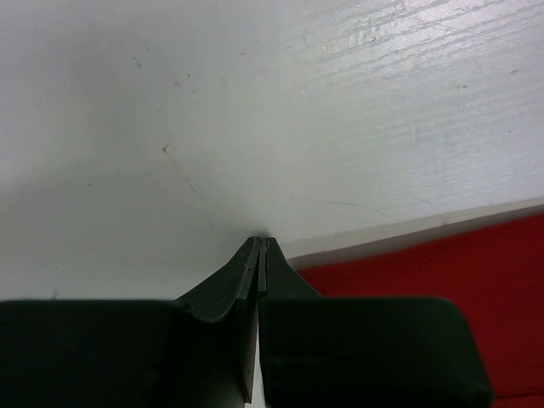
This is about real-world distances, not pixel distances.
(1) Kindly provide the distance between the spot at pixel (118, 31) and the spot at pixel (514, 35). No need to be exact.
Solution: 135 mm
(2) At what distance from the camera does the spot at pixel (467, 37) appear? No need to be exact.
Solution: 112 mm
(3) i need the depth for the spot at pixel (519, 337)
No need to be exact.
Solution: 159 mm
(4) Figure out whether the spot at pixel (103, 250) or the spot at pixel (118, 31) is nearer the camera.
Solution: The spot at pixel (118, 31)
